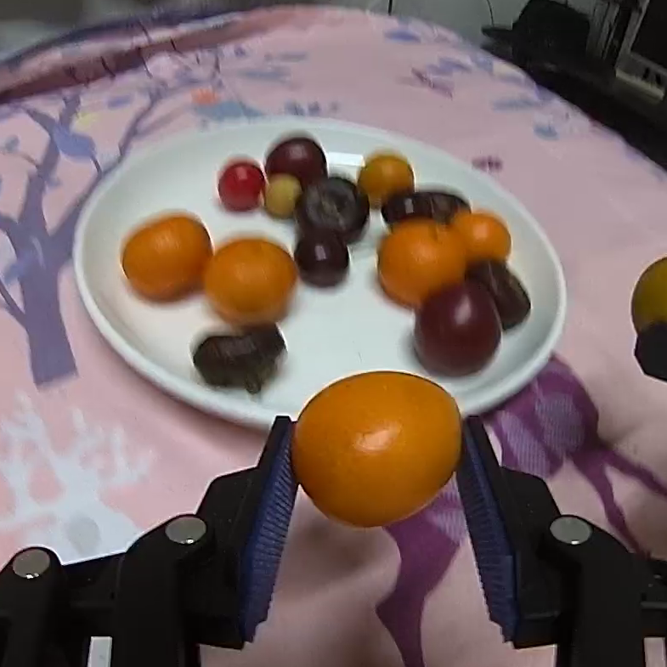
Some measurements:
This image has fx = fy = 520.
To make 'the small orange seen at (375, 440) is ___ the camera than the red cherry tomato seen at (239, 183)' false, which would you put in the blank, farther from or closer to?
farther from

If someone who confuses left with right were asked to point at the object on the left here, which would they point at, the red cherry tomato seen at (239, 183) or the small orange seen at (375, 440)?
the small orange

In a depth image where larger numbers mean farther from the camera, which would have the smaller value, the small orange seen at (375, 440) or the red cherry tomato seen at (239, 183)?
the small orange

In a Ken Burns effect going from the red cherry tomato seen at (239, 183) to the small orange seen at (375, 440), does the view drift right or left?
right

